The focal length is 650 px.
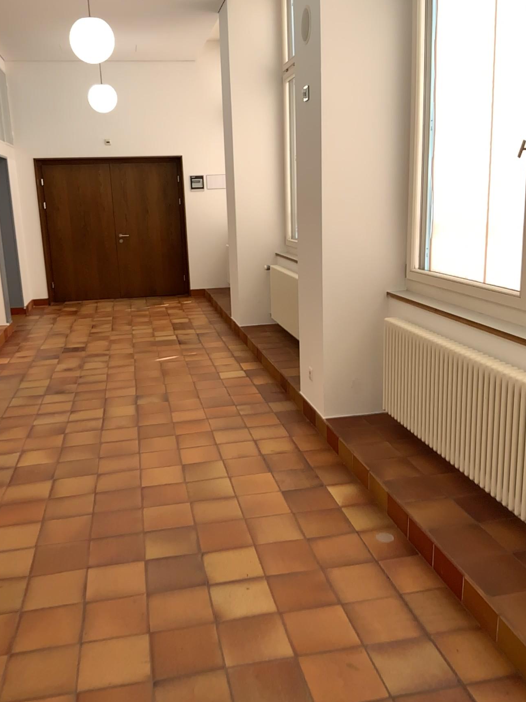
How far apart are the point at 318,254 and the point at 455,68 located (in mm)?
1399

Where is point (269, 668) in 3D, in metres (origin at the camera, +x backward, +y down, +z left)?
(-2.23, 1.08, -0.02)

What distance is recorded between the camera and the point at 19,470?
3.87 meters

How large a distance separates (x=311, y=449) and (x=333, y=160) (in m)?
1.81

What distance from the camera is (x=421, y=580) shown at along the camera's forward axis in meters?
2.72

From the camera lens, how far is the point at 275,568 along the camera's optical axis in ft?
9.24

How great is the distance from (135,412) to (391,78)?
2.90m

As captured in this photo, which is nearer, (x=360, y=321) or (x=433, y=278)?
(x=433, y=278)

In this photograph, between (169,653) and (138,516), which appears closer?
(169,653)

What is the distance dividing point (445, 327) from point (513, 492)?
1.01m

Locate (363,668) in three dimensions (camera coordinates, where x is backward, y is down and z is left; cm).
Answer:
(-223, 107, -34)

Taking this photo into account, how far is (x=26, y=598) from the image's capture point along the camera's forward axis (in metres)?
2.64

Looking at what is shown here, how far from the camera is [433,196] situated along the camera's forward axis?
4.16 metres

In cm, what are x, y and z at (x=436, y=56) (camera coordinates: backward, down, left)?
(-393, -179, -106)

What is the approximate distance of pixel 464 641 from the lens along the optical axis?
7.73 feet

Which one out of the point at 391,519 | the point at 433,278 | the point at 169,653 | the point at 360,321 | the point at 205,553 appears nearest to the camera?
the point at 169,653

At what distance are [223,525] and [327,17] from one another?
295cm

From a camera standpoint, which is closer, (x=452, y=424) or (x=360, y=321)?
(x=452, y=424)

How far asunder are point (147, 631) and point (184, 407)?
8.60ft

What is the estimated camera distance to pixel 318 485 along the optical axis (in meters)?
3.60

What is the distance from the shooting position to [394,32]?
384cm

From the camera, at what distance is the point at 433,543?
2798 millimetres

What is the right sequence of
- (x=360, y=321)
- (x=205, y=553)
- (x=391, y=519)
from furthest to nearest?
(x=360, y=321)
(x=391, y=519)
(x=205, y=553)
